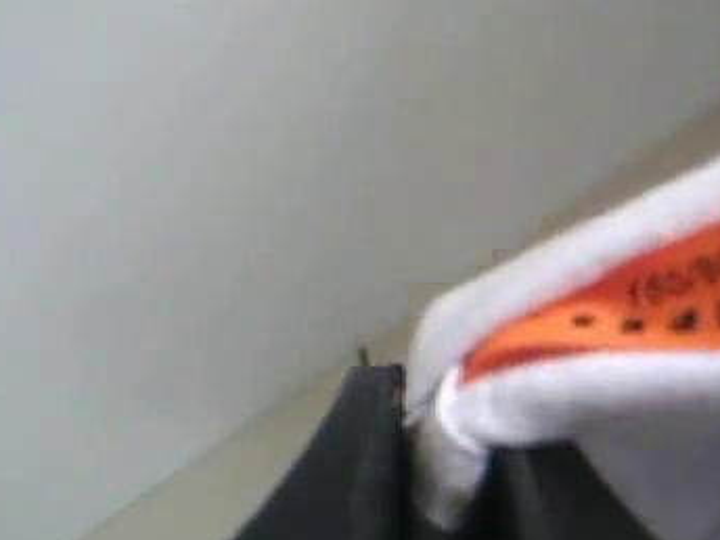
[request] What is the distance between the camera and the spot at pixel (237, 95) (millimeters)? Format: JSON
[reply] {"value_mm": 602}
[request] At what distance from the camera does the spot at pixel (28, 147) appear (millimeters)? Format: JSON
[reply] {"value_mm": 618}
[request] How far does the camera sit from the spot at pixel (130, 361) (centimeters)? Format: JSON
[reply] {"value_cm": 74.9}
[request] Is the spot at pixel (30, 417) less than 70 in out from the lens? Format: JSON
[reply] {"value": true}
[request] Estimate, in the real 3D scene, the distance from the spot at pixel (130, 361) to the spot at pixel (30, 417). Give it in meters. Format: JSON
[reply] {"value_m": 0.090}
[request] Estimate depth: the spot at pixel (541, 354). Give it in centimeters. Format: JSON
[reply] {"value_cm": 10.0}
